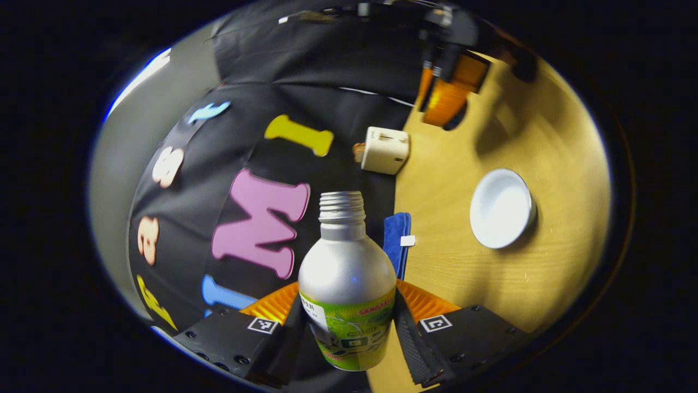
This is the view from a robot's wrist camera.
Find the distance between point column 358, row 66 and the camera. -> The depth is 582 mm.
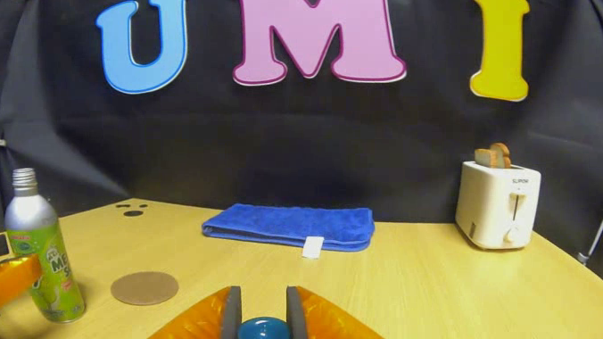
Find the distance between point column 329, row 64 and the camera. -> The depth is 596 mm.
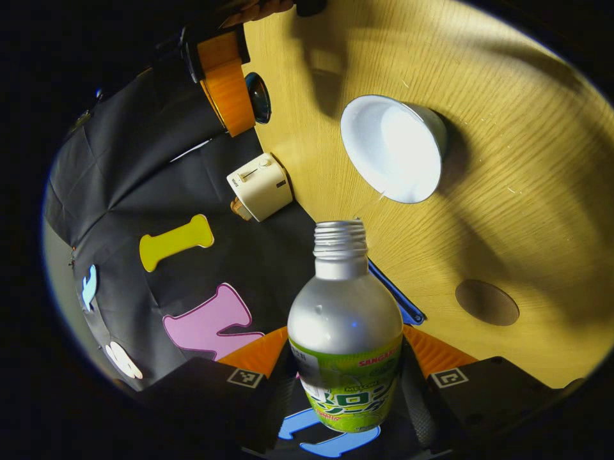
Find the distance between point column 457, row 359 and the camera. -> The depth is 61 mm.
